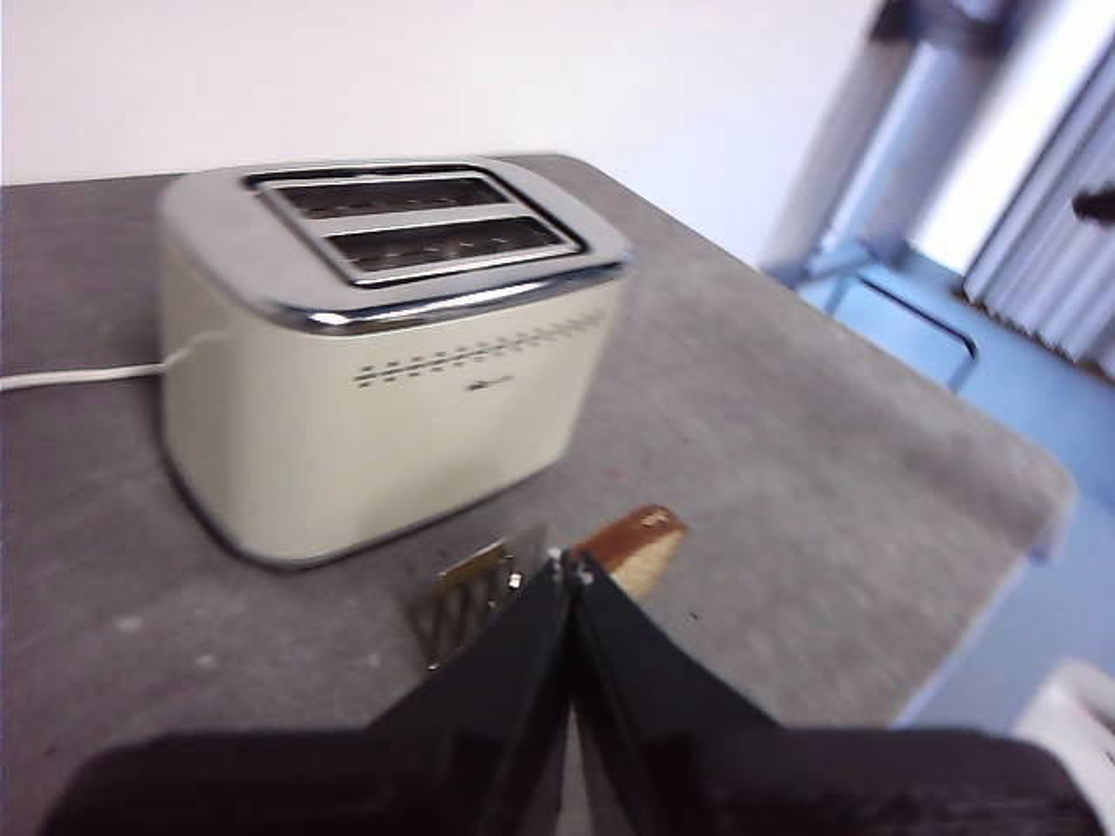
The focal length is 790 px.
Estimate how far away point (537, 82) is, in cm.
106.6
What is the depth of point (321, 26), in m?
0.80
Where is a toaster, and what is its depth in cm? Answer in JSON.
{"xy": [385, 330], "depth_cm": 36.1}
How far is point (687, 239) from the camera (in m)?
1.01
